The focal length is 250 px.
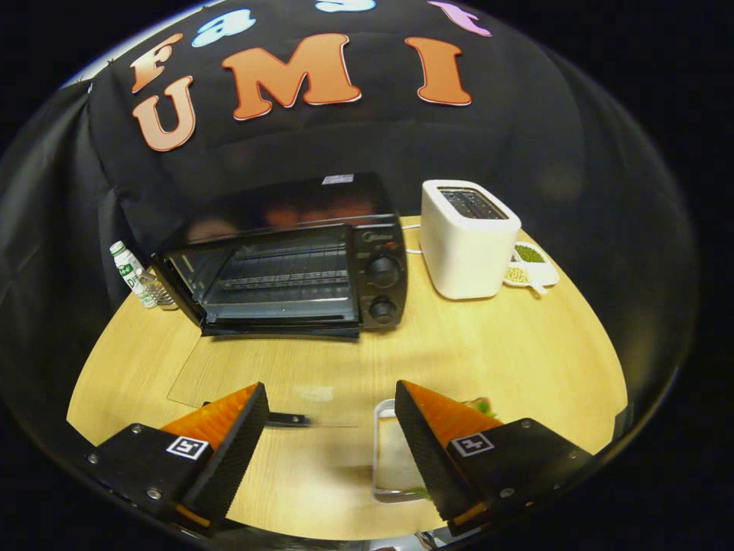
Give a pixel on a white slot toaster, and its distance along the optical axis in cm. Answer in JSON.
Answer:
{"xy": [466, 239], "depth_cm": 31.6}

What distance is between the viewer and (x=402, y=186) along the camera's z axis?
65.3 cm

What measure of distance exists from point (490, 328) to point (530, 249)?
30.2 cm

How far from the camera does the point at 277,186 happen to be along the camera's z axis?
376 mm

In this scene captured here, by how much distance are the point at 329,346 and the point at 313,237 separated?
18.3cm

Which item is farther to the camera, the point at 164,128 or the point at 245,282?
the point at 164,128

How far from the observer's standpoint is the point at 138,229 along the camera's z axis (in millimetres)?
667

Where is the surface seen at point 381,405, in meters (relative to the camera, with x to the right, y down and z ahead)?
(0.020, 0.154, 0.228)

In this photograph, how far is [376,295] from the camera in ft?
0.964

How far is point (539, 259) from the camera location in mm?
465

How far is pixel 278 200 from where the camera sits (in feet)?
1.026

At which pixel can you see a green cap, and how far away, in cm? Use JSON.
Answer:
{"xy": [117, 247], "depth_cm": 30.9}

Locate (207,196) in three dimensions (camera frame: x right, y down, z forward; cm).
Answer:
(-49.1, -29.9, 64.0)

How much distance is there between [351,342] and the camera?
0.342m

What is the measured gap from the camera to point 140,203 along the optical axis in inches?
24.24

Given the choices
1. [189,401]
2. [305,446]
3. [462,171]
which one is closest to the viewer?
[305,446]

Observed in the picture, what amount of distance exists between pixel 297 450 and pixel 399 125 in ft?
2.499

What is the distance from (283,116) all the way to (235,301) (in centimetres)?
53.8

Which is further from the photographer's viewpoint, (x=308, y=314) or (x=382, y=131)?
(x=382, y=131)

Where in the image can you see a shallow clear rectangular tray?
(394, 459)
